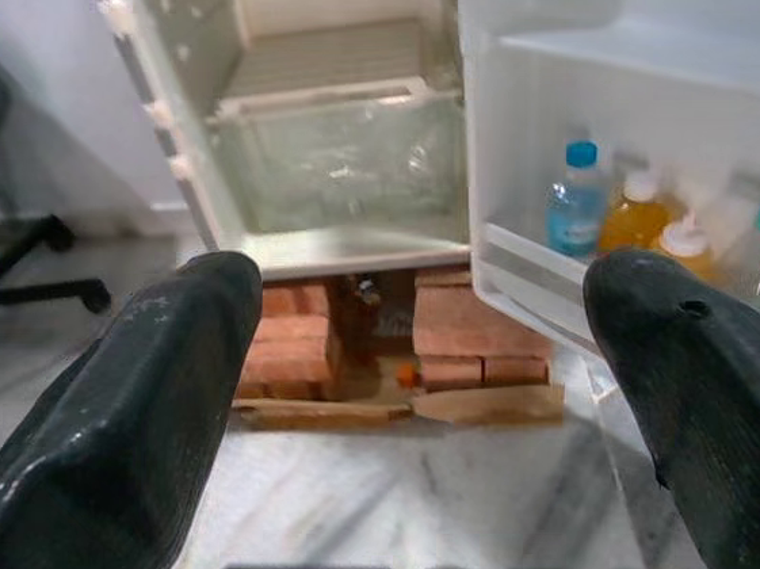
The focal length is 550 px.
Sliding the camera sideways to get the tall orange bottle seen at (638, 218) out of the shot quickest, which way should it move, left or right? left
For someone facing the lens head-on, which arm, left or right, would have to reach across their body to touch the tall orange bottle seen at (638, 218)? right
